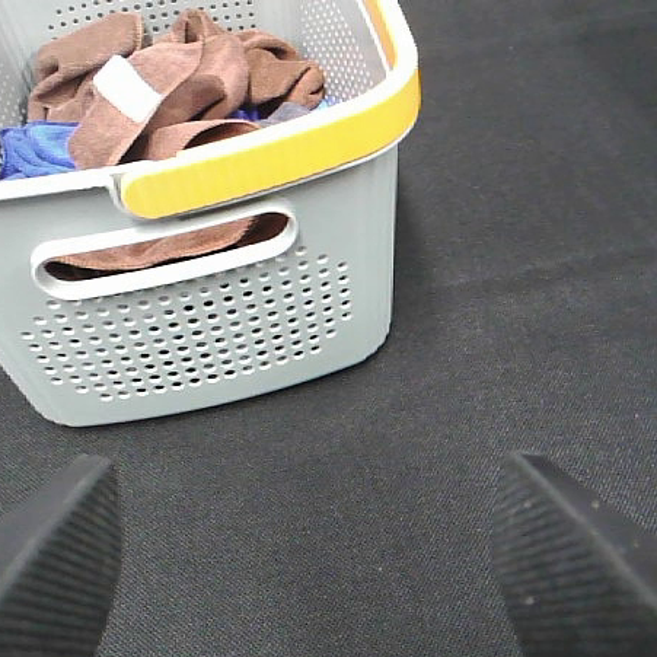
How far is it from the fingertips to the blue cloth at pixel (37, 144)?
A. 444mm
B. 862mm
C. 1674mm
A.
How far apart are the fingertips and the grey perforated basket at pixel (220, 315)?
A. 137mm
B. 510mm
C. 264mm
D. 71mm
C.
